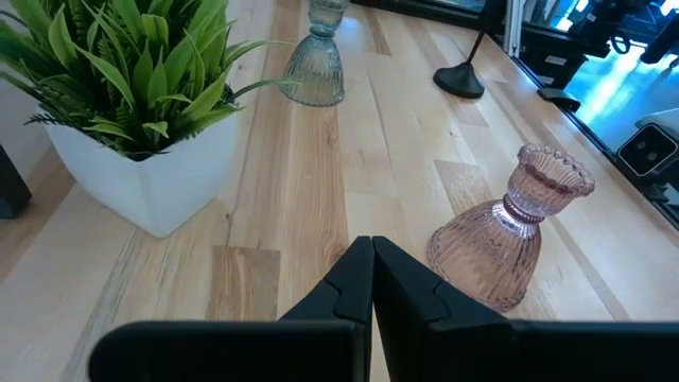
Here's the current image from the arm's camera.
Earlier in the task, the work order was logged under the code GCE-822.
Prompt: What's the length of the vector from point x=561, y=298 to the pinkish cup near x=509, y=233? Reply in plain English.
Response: The segment joining point x=561, y=298 and the pinkish cup near x=509, y=233 has a length of 85 millimeters.

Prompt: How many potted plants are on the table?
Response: There is one potted plant on the table.

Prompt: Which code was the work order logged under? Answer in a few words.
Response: GCE-822

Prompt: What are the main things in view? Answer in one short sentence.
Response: A leafy plant in a white pot, a pink glass vase, a bluish glass vase, a black stand and a black gripper are in view around a wooden table.

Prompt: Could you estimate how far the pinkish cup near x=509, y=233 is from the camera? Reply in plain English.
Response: From the lens, the pinkish cup near x=509, y=233 is about 203 millimeters away.

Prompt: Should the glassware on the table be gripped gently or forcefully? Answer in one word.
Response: Gently

